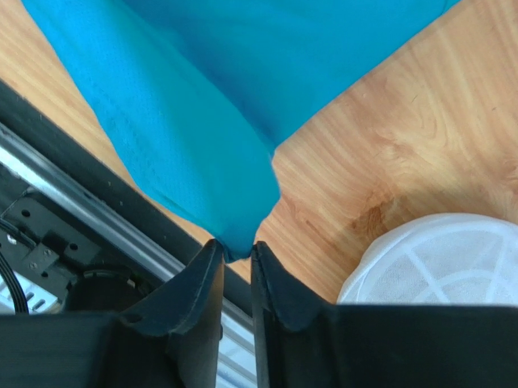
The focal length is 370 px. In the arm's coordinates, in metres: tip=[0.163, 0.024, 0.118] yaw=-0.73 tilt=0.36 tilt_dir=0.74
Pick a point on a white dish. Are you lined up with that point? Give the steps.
White dish: at (458, 264)
Spot straight below the gripper: (231, 148)
Error right in the image: about 0.147 m
Error up in the image: about -0.067 m
Image right, in the arm's axes = (cos(yaw), sin(yaw)) = (cos(-0.73), sin(-0.73)) = (0.745, -0.667)
Image up, in the arm's axes = (-sin(yaw), cos(yaw)) = (0.667, 0.745)
Move = error right * image right + error up * image up = 0.147 * (0.745, -0.667) + (-0.067) * (0.667, 0.745) = (0.065, -0.148) m
Goal = tip + move = (0.163, 0.024) + (0.065, -0.148) = (0.228, -0.124) m
Distance to move = sqrt(0.065^2 + (-0.148)^2) = 0.162 m
Lined up (within 0.02 m)? 0.162 >= 0.02, so no
